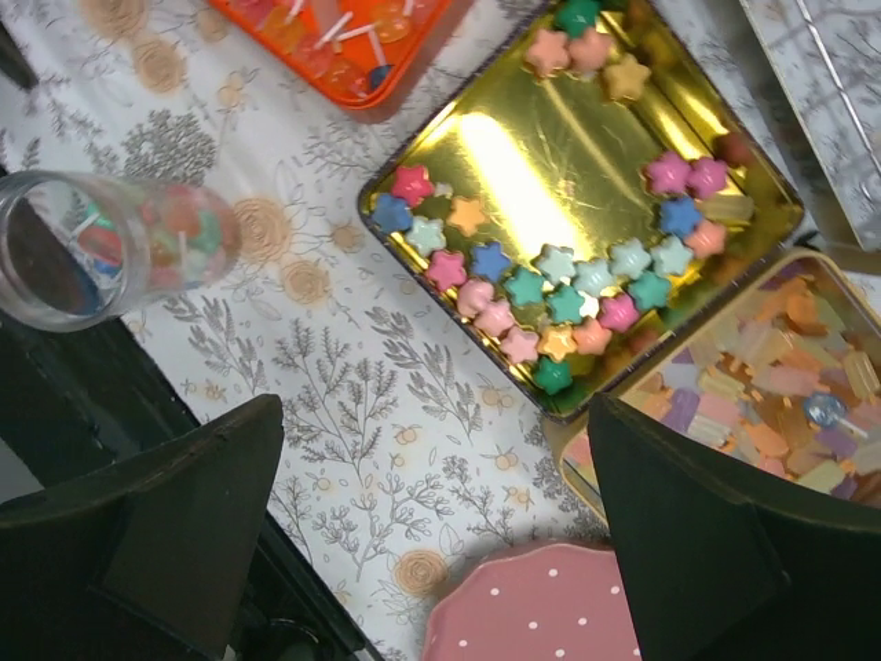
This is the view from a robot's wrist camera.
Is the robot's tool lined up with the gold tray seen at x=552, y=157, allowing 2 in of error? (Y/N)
N
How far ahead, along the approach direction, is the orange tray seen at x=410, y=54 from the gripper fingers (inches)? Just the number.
7.2
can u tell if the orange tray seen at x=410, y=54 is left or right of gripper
left
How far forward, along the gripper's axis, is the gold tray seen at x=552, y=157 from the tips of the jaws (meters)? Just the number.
0.199
